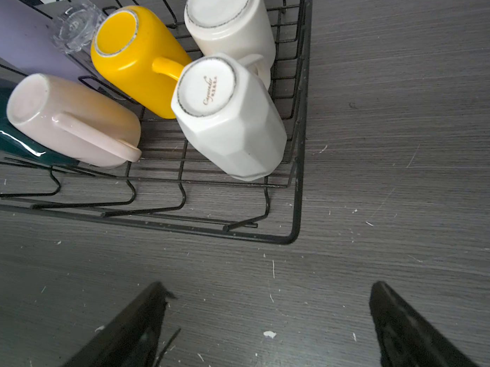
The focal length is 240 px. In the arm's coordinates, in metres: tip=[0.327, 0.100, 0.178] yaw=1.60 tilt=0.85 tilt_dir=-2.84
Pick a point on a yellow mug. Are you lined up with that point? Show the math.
Yellow mug: at (140, 57)
Going straight down, the gripper lands at: (313, 265)
Error right in the picture ≈ -0.134 m
Error up in the picture ≈ 0.177 m
Picture right, in the arm's axes = (cos(yaw), sin(yaw)) = (cos(1.60), sin(1.60)) = (-0.029, 1.000)
Picture up, in the arm's axes = (-sin(yaw), cos(yaw)) = (-1.000, -0.029)
Move = error right × picture right + error up × picture up = -0.134 × (-0.029, 1.000) + 0.177 × (-1.000, -0.029) = (-0.173, -0.139) m
New position = tip + move = (0.327, 0.100) + (-0.173, -0.139) = (0.154, -0.039) m
Length of the move = √((-0.173)² + (-0.139)²) = 0.222 m
Lined up (within 0.02 m)? 0.222 ≥ 0.02, so no
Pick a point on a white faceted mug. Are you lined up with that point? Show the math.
White faceted mug: at (229, 120)
Going straight down, the gripper lands at: (313, 265)
Error right in the picture ≈ -0.034 m
Error up in the picture ≈ 0.093 m
Picture right, in the arm's axes = (cos(yaw), sin(yaw)) = (cos(1.60), sin(1.60)) = (-0.029, 1.000)
Picture up, in the arm's axes = (-sin(yaw), cos(yaw)) = (-1.000, -0.029)
Move = error right × picture right + error up × picture up = -0.034 × (-0.029, 1.000) + 0.093 × (-1.000, -0.029) = (-0.092, -0.037) m
New position = tip + move = (0.327, 0.100) + (-0.092, -0.037) = (0.235, 0.063) m
Length of the move = √((-0.092)² + (-0.037)²) = 0.099 m
Lined up (within 0.02 m)? 0.099 ≥ 0.02, so no
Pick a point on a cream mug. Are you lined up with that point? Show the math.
Cream mug: at (57, 111)
Going straight down, the gripper lands at: (313, 265)
Error right in the picture ≈ -0.220 m
Error up in the picture ≈ 0.135 m
Picture right, in the arm's axes = (cos(yaw), sin(yaw)) = (cos(1.60), sin(1.60)) = (-0.029, 1.000)
Picture up, in the arm's axes = (-sin(yaw), cos(yaw)) = (-1.000, -0.029)
Move = error right × picture right + error up × picture up = -0.220 × (-0.029, 1.000) + 0.135 × (-1.000, -0.029) = (-0.129, -0.224) m
New position = tip + move = (0.327, 0.100) + (-0.129, -0.224) = (0.198, -0.124) m
Length of the move = √((-0.129)² + (-0.224)²) = 0.258 m
Lined up (within 0.02 m)? 0.258 ≥ 0.02, so no
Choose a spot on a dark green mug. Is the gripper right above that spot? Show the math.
Dark green mug: at (1, 136)
Going straight down, the gripper lands at: (313, 265)
Error right in the picture ≈ -0.312 m
Error up in the picture ≈ 0.127 m
Picture right, in the arm's axes = (cos(yaw), sin(yaw)) = (cos(1.60), sin(1.60)) = (-0.029, 1.000)
Picture up, in the arm's axes = (-sin(yaw), cos(yaw)) = (-1.000, -0.029)
Move = error right × picture right + error up × picture up = -0.312 × (-0.029, 1.000) + 0.127 × (-1.000, -0.029) = (-0.118, -0.316) m
New position = tip + move = (0.327, 0.100) + (-0.118, -0.316) = (0.209, -0.216) m
Length of the move = √((-0.118)² + (-0.316)²) = 0.337 m
Lined up (within 0.02 m)? 0.337 ≥ 0.02, so no
